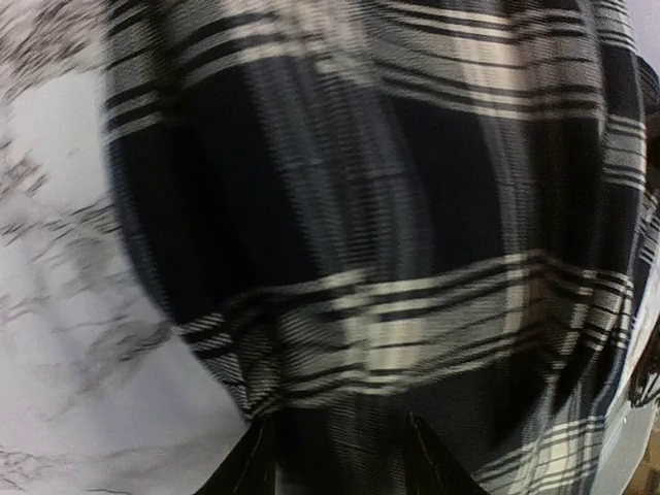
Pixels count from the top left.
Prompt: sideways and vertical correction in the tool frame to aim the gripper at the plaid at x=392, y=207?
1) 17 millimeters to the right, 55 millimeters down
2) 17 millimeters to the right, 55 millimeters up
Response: 2) 17 millimeters to the right, 55 millimeters up

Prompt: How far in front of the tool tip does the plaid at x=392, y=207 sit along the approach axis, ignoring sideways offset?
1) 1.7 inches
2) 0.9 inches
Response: 1) 1.7 inches

